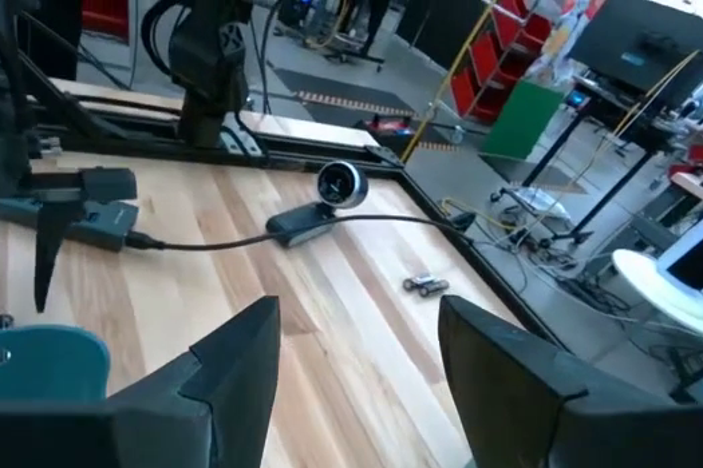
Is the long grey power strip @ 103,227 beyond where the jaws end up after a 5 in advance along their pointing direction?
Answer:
Yes.
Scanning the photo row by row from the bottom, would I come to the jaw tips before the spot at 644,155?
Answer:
Yes.
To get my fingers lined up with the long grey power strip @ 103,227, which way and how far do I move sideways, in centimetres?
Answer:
Left: 21.1 cm.
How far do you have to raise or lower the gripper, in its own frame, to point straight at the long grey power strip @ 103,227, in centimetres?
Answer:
Down: 7.3 cm.
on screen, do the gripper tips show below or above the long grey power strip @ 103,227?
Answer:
Below.
